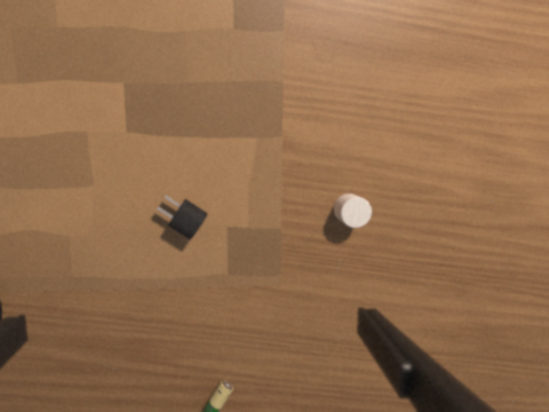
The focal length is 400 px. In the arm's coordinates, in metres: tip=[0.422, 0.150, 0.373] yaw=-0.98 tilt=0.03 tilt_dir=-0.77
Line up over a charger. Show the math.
Charger: pixel (185, 218)
Spot straight below the gripper: (208, 191)
Offset right in the picture ≈ -0.021 m
Offset up in the picture ≈ -0.020 m
Picture right, in the arm's axes = (cos(yaw), sin(yaw)) = (cos(-0.98), sin(-0.98)) = (0.557, -0.830)
Picture up, in the arm's axes = (-sin(yaw), cos(yaw)) = (0.830, 0.557)
Move = offset right · picture right + offset up · picture up = -0.021 · (0.557, -0.830) + (-0.020) · (0.830, 0.557) = (-0.028, 0.006) m
Target = tip + move = (0.422, 0.150) + (-0.028, 0.006) = (0.394, 0.156) m
Length of the move = √((-0.028)² + 0.006²) = 0.029 m
Lined up to begin with (within 0.02 m)? 0.029 ≥ 0.02, so no
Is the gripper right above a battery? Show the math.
Battery: pixel (219, 397)
Spot straight below the gripper: (208, 191)
Offset right in the picture ≈ 0.006 m
Offset up in the picture ≈ -0.204 m
Picture right, in the arm's axes = (cos(yaw), sin(yaw)) = (cos(-0.98), sin(-0.98)) = (0.557, -0.830)
Picture up, in the arm's axes = (-sin(yaw), cos(yaw)) = (0.830, 0.557)
Move = offset right · picture right + offset up · picture up = 0.006 · (0.557, -0.830) + (-0.204) · (0.830, 0.557) = (-0.166, -0.119) m
Target = tip + move = (0.422, 0.150) + (-0.166, -0.119) = (0.256, 0.031) m
Length of the move = √((-0.166)² + (-0.119)²) = 0.204 m
Lined up (within 0.02 m)? 0.204 ≥ 0.02, so no
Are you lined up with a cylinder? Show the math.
Cylinder: pixel (352, 211)
Spot straight below the gripper: (208, 191)
Offset right in the picture ≈ 0.129 m
Offset up in the picture ≈ -0.017 m
Picture right, in the arm's axes = (cos(yaw), sin(yaw)) = (cos(-0.98), sin(-0.98)) = (0.557, -0.830)
Picture up, in the arm's axes = (-sin(yaw), cos(yaw)) = (0.830, 0.557)
Move = offset right · picture right + offset up · picture up = 0.129 · (0.557, -0.830) + (-0.017) · (0.830, 0.557) = (0.058, -0.117) m
Target = tip + move = (0.422, 0.150) + (0.058, -0.117) = (0.480, 0.033) m
Length of the move = √(0.058² + (-0.117)²) = 0.131 m
Lined up (within 0.02 m)? 0.131 ≥ 0.02, so no
